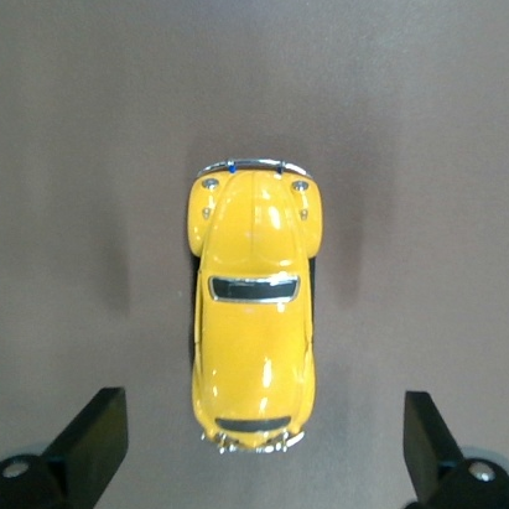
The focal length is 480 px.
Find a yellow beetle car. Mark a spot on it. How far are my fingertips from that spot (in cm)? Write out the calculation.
Where the fingertips would meet: at (270, 401), depth ≈ 16.4 cm
Yellow beetle car: at (255, 212), depth ≈ 15.8 cm
Forward = object depth − fingertip depth = 15.8 − 16.4 = -0.6 cm
Right of the fingertips ≈ -0.4 cm
Down from the fingertips ≈ -6.5 cm
Distance = √(forward² + right² + down²) = √((-0.6)² + (-0.4)² + (-6.5)²) = 6.5 cm
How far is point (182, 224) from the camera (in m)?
0.181
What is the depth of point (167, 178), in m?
0.177
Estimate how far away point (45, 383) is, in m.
0.183
